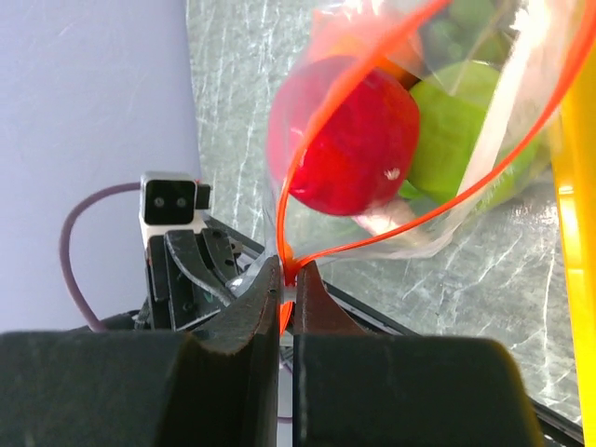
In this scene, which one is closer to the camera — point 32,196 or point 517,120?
point 517,120

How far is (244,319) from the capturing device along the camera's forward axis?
85mm

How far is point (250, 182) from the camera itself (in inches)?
22.02

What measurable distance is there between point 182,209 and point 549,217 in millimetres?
281

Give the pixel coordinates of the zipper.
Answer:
(300, 150)

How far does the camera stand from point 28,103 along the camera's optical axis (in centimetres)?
52.6

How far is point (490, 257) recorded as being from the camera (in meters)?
0.292

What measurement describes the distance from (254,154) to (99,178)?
0.285m

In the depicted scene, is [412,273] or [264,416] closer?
[264,416]

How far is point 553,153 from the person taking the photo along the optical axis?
19.1cm

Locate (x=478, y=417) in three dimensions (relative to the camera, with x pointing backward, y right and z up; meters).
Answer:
(-0.029, 0.014, -0.016)

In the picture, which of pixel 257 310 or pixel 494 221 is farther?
pixel 494 221

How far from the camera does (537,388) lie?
286 millimetres

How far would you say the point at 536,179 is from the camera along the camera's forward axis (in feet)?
0.830

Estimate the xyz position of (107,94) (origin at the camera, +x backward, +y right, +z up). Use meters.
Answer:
(-0.585, -0.319, 0.205)

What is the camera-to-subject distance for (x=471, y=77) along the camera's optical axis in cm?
20.6

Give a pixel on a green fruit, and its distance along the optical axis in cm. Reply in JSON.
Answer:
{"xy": [462, 126], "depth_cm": 21.4}

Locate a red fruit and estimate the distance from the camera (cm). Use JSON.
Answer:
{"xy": [349, 140], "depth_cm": 18.1}

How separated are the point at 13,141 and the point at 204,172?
28.4cm

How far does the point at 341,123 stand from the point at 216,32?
1.481 feet
